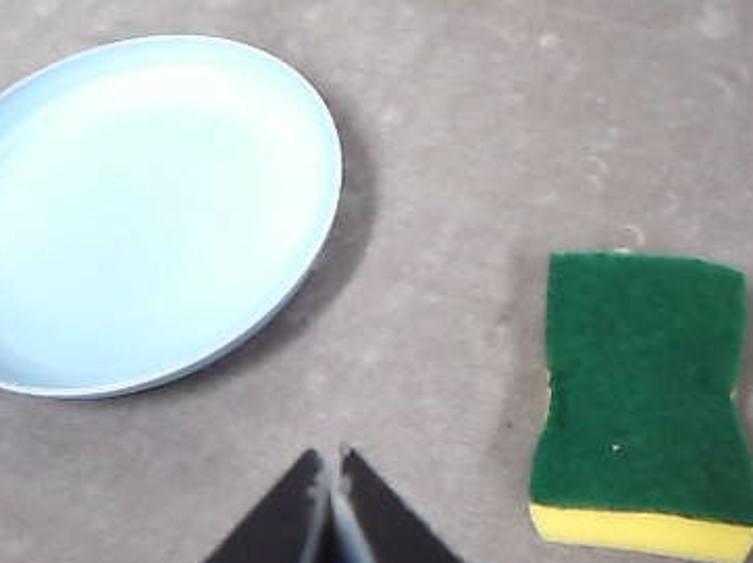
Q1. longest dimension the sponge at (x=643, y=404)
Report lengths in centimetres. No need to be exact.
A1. approximately 10 cm

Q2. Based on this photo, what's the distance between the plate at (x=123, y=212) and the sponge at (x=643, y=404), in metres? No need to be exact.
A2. approximately 0.24 m

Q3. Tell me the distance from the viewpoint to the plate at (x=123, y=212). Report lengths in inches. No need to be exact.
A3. approximately 17 in

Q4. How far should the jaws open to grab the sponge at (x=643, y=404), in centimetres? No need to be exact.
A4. approximately 6 cm

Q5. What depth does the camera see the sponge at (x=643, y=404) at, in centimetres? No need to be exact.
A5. approximately 31 cm

